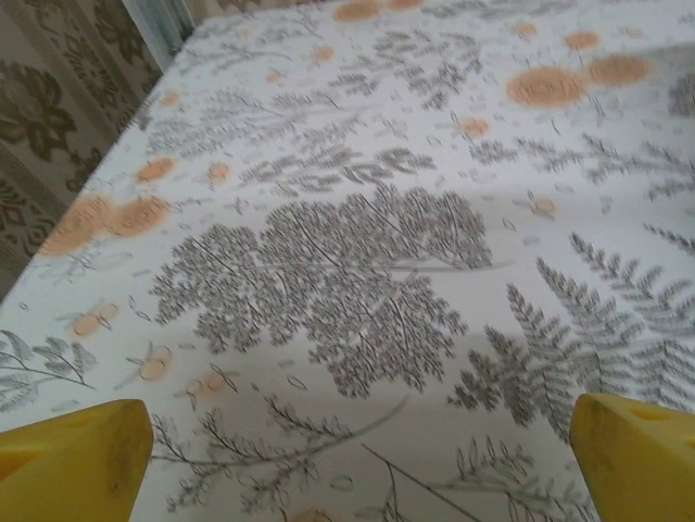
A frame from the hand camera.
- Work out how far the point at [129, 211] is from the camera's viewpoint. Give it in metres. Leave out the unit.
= 0.240
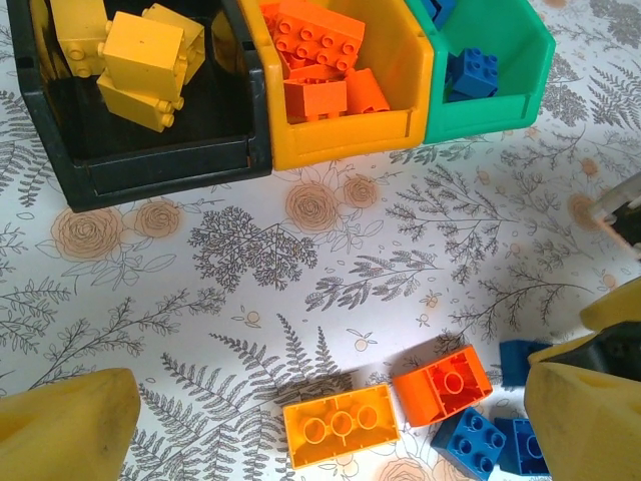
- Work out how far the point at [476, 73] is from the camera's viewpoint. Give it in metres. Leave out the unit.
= 0.320
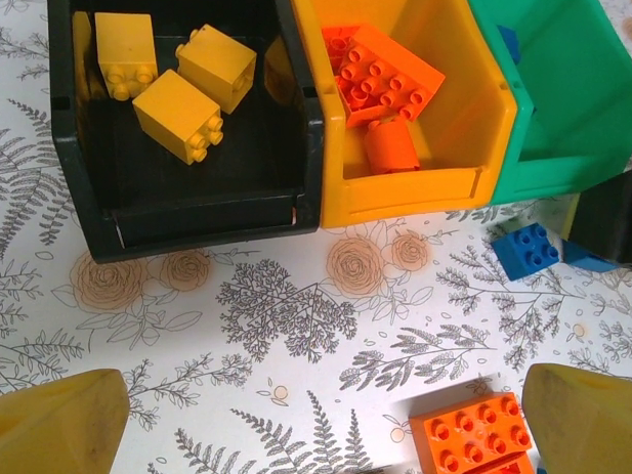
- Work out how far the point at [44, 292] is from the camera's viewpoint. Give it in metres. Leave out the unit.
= 0.213
